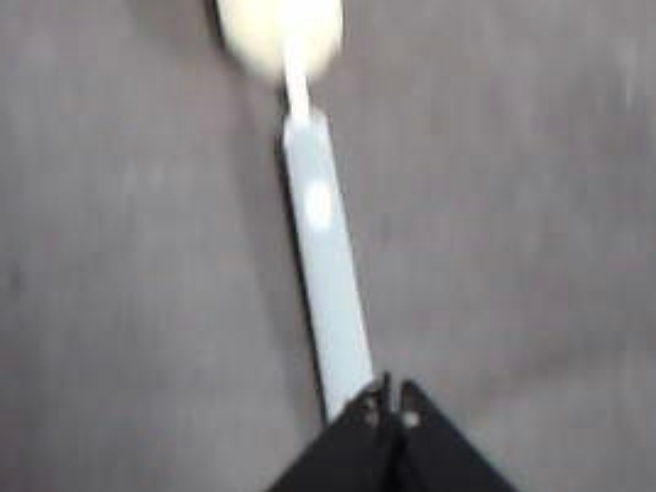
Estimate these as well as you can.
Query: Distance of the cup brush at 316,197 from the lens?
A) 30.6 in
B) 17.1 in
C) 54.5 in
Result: B
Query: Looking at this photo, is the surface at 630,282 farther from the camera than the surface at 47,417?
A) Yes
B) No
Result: A
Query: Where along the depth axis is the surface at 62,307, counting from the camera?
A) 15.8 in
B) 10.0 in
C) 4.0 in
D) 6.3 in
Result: A
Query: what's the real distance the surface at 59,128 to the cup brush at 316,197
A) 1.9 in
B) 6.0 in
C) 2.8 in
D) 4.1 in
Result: D
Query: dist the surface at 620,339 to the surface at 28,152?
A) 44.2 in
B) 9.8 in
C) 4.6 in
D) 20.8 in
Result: B
